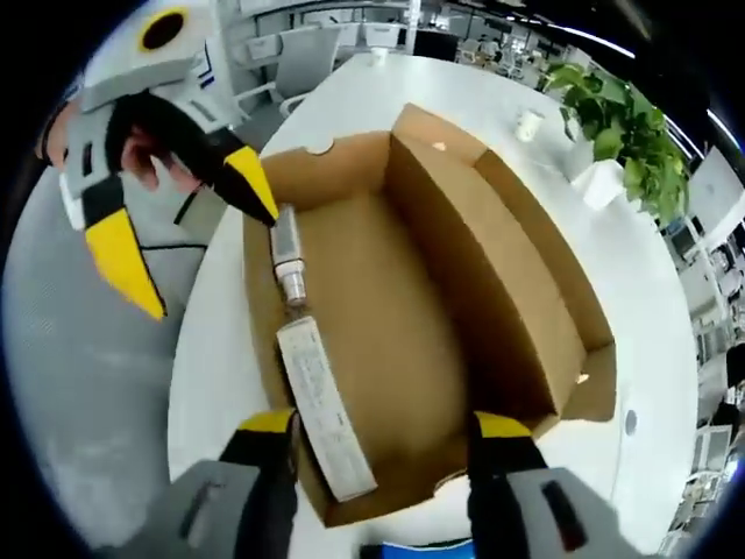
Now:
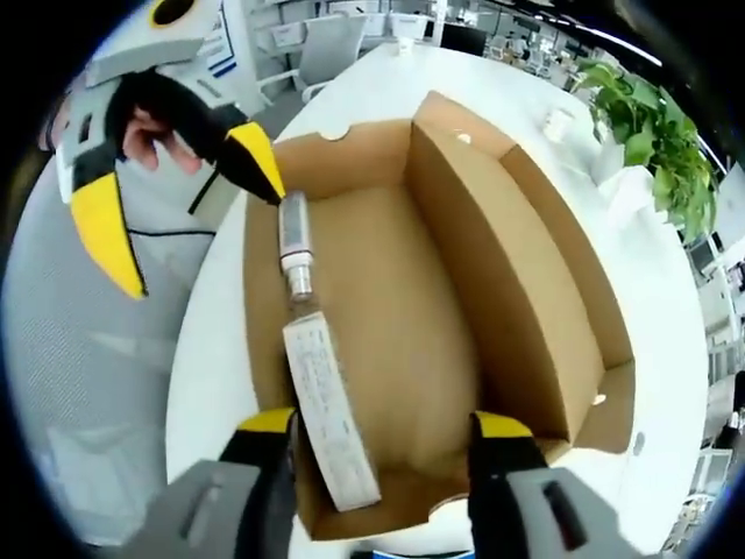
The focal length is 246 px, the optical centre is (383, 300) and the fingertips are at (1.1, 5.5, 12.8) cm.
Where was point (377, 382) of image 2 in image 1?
[368, 377]
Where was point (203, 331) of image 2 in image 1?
[200, 340]
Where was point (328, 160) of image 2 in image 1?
[314, 173]
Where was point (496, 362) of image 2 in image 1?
[481, 353]
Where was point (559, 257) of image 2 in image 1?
[535, 252]
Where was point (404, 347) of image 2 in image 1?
[392, 343]
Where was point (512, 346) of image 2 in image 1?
[495, 337]
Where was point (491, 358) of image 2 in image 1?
[476, 349]
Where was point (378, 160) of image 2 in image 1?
[360, 171]
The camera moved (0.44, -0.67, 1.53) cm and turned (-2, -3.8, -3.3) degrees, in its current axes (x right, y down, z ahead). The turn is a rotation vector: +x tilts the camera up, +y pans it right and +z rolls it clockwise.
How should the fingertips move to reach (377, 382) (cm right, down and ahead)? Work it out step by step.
Match in image 1: (368, 377)
Lens distortion: small
With the camera's turn undone = (368, 377) rotated by (2, 3.8, 3.3) degrees = (380, 367)
Shift in y = 367 − 382 = -15 px
Pixels from centre = 367 − 300 = 67 px
Depth = (focal length × move down − pixels from centre × move ahead) / shift = (246 × (-0.67) − 67 × 1.53) / (-15) = (-164.82 − 102.51) / (-15) = -267.33 / (-15) = 17.8 cm
Right of the camera ≈ -0.5 cm
Down from the camera ≈ 6.3 cm
Offset = (right, down, depth) − fingertips = (-0.5, 6.3, 17.8) − (1.1, 5.5, 12.8) = (-1.6, 0.8, 5.0) cm
If I closed now, would that point be between the fingertips? no
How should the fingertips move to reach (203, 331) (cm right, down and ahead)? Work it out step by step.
Match in image 1: (200, 340)
Lens distortion: too large to triangulate
Depth ≈ 19.9 cm
Right of the camera ≈ -18.3 cm
Down from the camera ≈ 3.2 cm
Offset = (right, down, depth) − fingertips = (-18.3, 3.2, 19.9) − (1.1, 5.5, 12.8) = (-19.4, -2.3, 7.1) cm
If I closed now, would that point be between the fingertips? no
